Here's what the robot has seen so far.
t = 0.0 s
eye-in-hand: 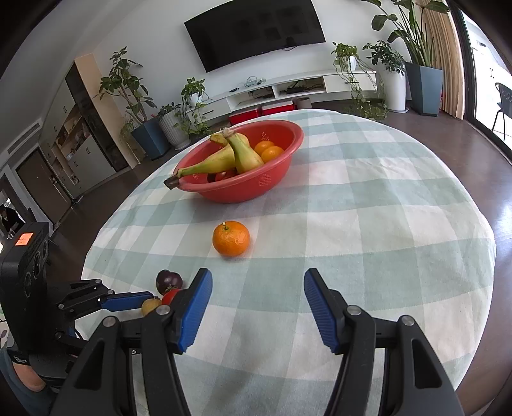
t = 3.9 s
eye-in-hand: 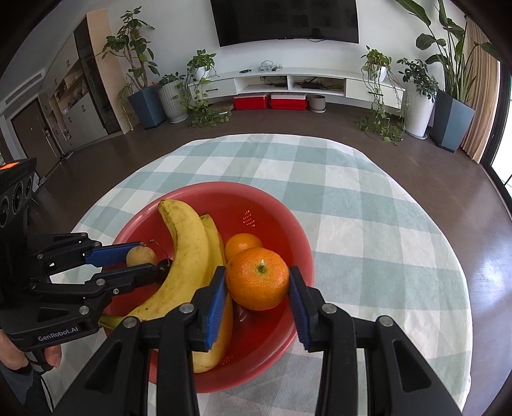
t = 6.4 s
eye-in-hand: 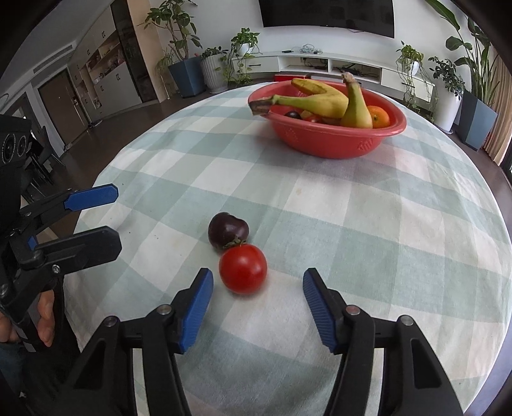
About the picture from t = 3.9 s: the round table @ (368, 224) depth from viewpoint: 211 millimetres
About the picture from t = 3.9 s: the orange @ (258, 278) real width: 35 millimetres
